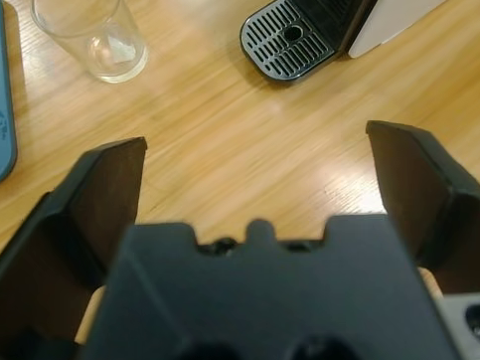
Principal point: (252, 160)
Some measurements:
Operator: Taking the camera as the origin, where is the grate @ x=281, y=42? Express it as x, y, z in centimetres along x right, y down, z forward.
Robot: (3.0, -11.9, 29.8)
